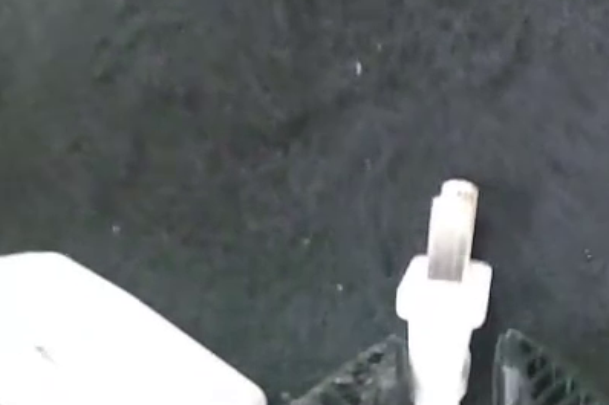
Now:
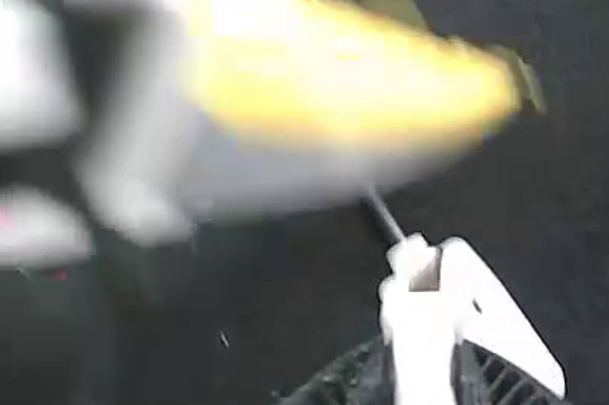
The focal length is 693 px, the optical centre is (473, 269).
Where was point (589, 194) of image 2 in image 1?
[232, 76]
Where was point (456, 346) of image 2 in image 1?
moved
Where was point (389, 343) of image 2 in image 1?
moved
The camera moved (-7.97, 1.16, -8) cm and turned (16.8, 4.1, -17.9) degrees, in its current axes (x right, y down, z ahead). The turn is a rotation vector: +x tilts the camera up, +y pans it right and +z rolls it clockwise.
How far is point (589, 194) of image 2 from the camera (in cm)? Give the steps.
In image 1: (232, 76)
Lens distortion: small
With the camera's turn undone = (232, 76) rotated by (-16.8, -4.1, 17.9) degrees = (228, 209)
Shift in x = 228 - 589 = -361 px
Pixels from centre = 228 - 473 = -245 px
Depth = (focal length * move right - pixels from centre * move ahead) / shift = (693 * (-7.97) - (-245) * (-8)) / (-361) = (-5523.21 - 1960) / (-361) = -7483.21 / (-361) = 20.7 cm
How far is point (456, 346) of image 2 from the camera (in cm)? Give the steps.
In image 1: it moved, so can't triangulate
Estimated depth: about 12.2 cm
